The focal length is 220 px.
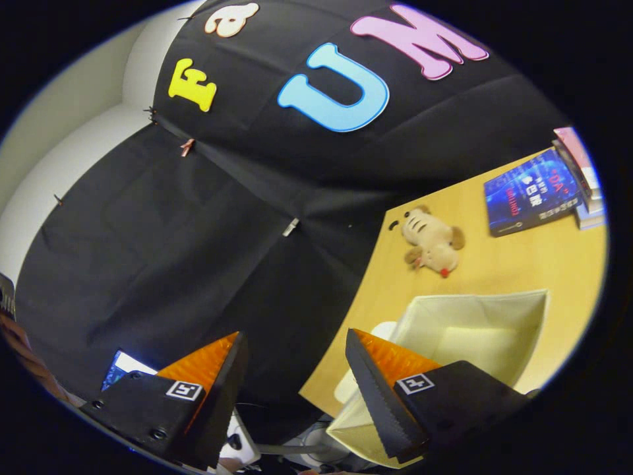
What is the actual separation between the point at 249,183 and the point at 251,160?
0.129m

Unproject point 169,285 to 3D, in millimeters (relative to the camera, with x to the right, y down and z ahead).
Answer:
(-580, 217, 693)

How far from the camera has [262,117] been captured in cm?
70.9

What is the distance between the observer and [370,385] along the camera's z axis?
0.078m

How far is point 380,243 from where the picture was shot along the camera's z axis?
2.463 feet

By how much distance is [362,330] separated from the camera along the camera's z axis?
1.656 feet

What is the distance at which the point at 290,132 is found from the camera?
0.738 metres

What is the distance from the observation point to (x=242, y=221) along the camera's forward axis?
0.941m

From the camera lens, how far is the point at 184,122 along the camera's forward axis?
2.791 ft

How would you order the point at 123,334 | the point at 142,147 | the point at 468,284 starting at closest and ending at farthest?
1. the point at 468,284
2. the point at 123,334
3. the point at 142,147

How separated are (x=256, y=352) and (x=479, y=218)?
937 millimetres

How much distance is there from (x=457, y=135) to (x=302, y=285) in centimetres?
91.3

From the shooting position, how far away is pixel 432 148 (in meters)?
0.561

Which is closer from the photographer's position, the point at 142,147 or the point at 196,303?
the point at 196,303

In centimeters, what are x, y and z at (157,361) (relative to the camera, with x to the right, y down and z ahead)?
(-62.0, 56.6, 54.6)

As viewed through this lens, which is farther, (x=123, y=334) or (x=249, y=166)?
(x=249, y=166)

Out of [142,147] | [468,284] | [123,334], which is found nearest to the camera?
[468,284]

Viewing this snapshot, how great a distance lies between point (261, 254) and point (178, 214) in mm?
437

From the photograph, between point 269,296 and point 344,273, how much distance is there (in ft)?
1.323

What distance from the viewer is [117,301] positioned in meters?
0.550

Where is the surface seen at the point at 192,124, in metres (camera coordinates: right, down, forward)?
(-0.631, -0.699, 0.852)

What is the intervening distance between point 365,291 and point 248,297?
486 mm

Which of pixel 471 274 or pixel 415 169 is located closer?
pixel 471 274
